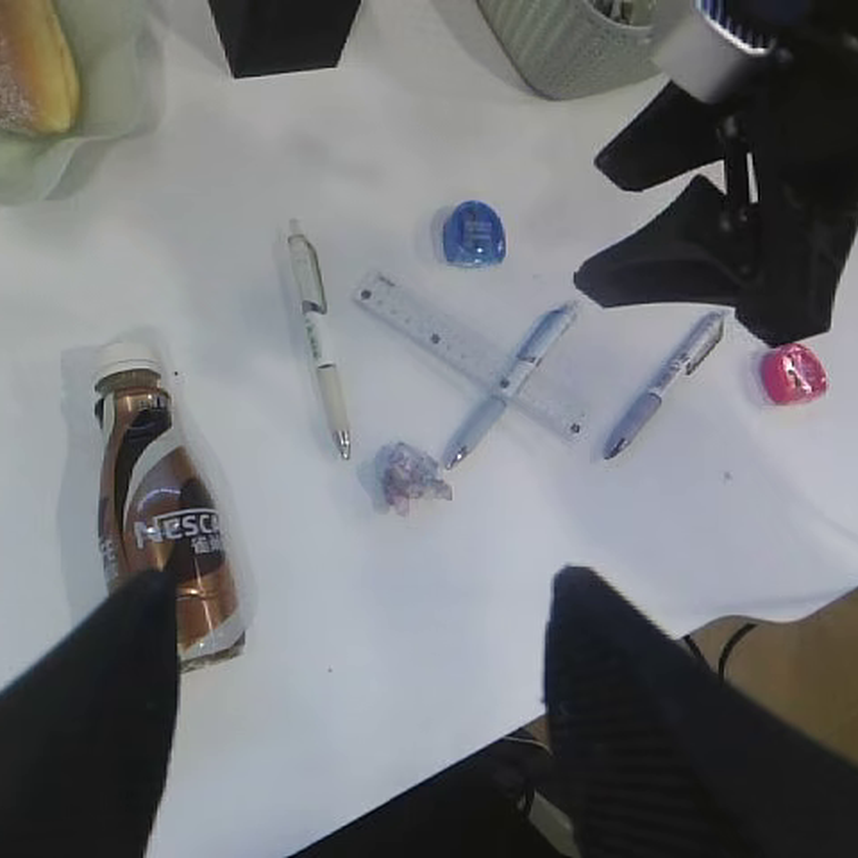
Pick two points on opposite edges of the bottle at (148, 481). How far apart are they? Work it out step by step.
Actual size ≈ 16.5 cm
Opposite edges: (117, 343), (191, 667)
Size in the image = √((191 - 117)² + (667 - 343)²) = 332 px
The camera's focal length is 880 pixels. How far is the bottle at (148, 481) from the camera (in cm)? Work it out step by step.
Depth = focal length · actual size / size in the image = 880 · 16.5 / 332 = 43.7 cm
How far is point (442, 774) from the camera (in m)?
0.469
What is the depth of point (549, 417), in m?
0.538
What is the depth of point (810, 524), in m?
0.573
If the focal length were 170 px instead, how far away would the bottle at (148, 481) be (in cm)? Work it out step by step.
Depth = focal length · actual size / size in the image = 170 · 16.5 / 332 = 8.4 cm
